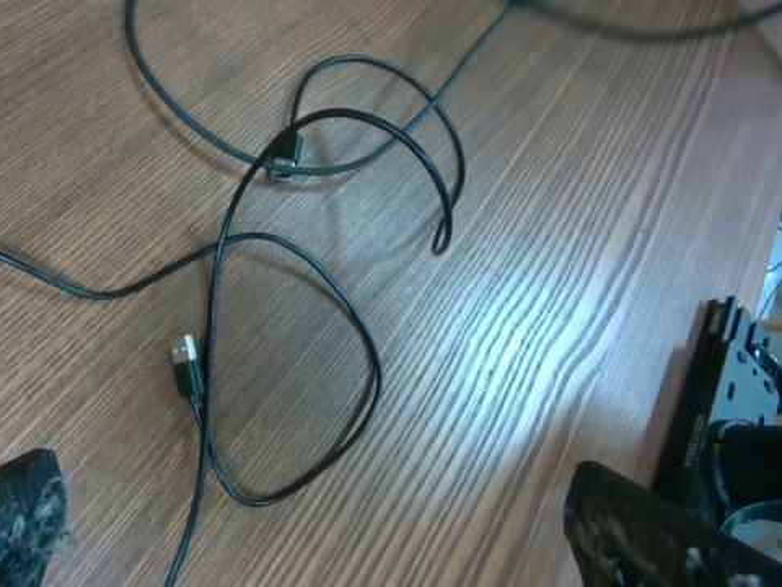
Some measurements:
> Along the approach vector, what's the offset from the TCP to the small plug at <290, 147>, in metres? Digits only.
0.243
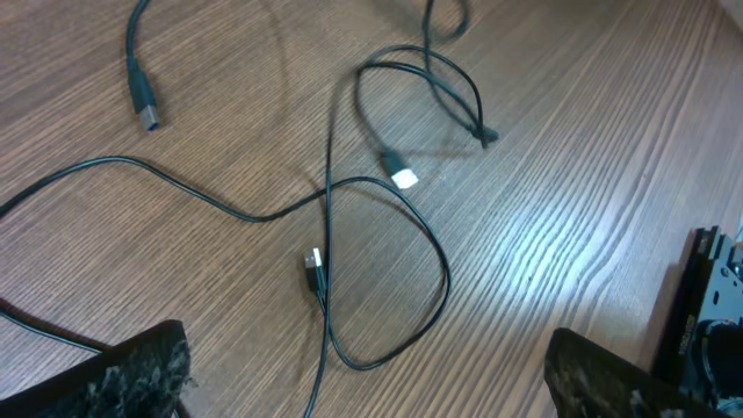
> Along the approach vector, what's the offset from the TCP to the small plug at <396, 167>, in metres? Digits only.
0.217
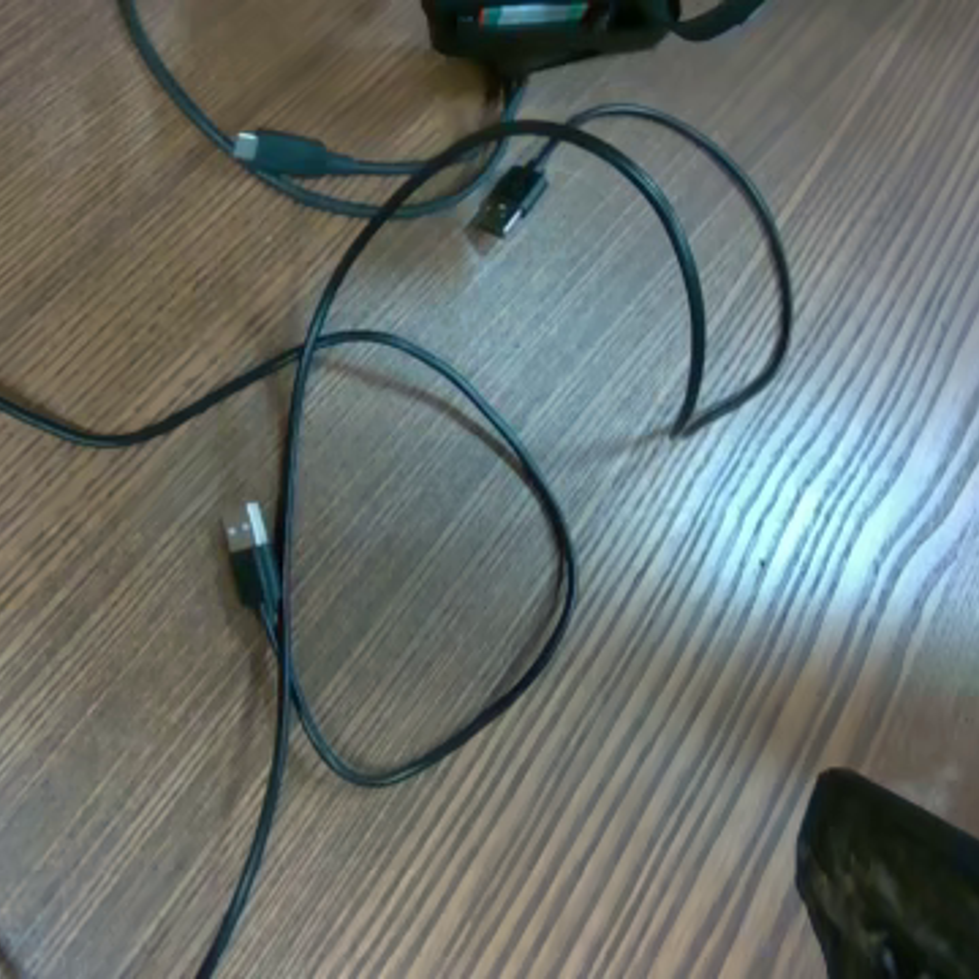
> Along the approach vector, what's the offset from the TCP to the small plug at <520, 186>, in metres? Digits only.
0.262
